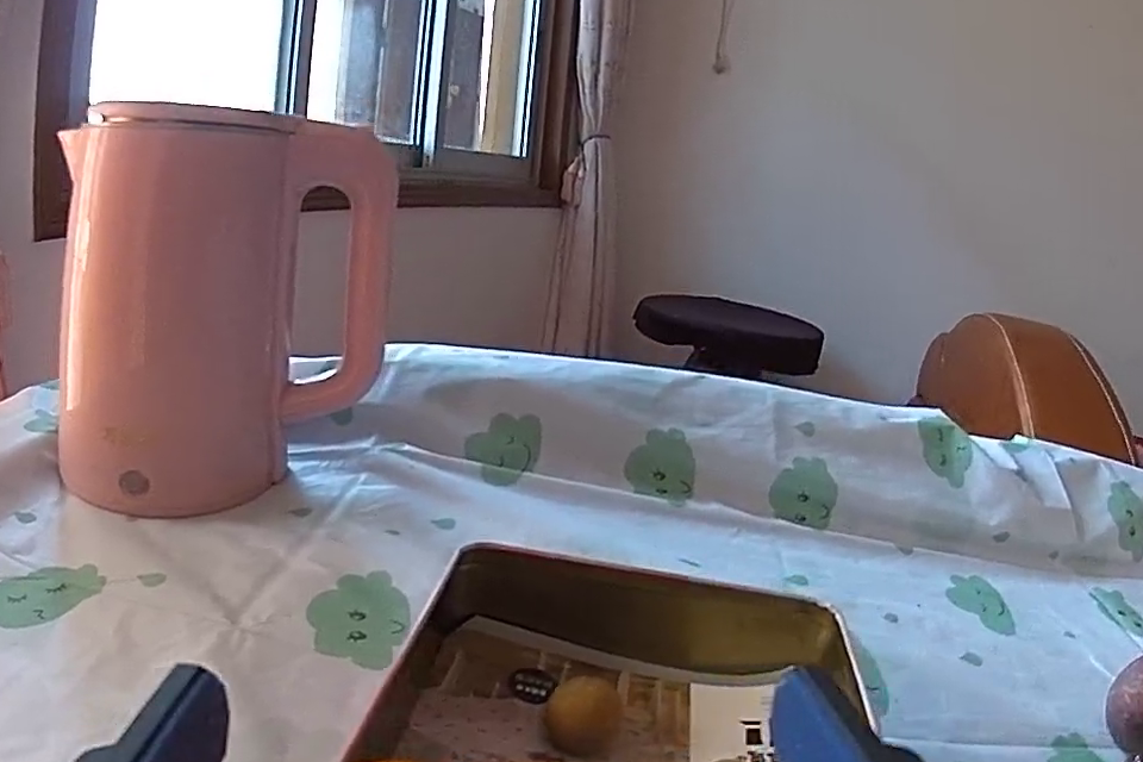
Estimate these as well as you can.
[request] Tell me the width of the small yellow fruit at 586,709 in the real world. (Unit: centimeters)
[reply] 2.7
